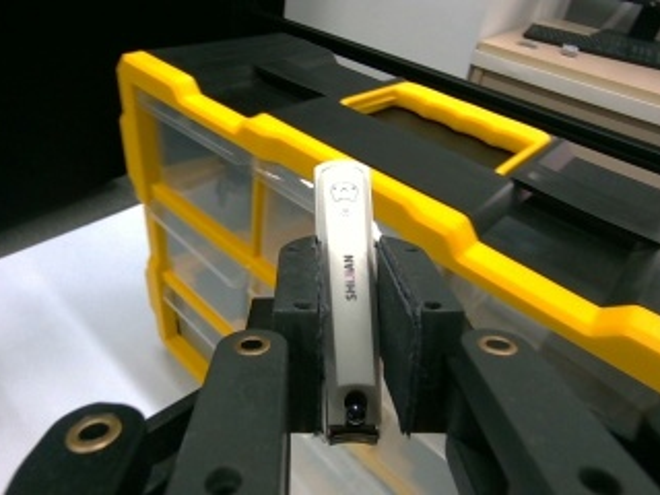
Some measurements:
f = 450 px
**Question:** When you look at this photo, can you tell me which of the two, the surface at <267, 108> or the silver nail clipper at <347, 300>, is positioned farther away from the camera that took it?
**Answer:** The more distant is the surface at <267, 108>.

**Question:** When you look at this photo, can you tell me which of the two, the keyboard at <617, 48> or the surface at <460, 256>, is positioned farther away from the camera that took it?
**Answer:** The more distant is the keyboard at <617, 48>.

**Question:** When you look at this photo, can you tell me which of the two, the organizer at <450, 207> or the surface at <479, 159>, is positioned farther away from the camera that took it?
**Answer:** The more distant is the surface at <479, 159>.

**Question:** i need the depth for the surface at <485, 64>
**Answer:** The depth is 124.9 cm.

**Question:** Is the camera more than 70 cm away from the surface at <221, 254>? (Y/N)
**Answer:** N

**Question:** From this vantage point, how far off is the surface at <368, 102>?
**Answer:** 29.7 cm.

